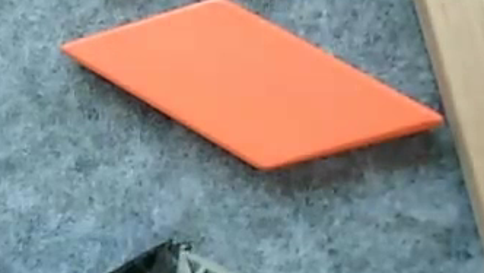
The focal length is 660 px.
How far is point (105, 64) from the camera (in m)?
0.129
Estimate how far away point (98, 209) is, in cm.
13.7
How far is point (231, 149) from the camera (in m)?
0.124
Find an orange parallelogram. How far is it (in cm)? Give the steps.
Location: (209, 63)
Endpoints: (219, 145), (282, 30)
Size in the image = √((282 - 219)² + (145 - 30)²) = 131 px
Physical size ≈ 2.5 cm
Depth = focal length · physical size / size in the image = 660 · 2.5 / 131 = 12.6 cm
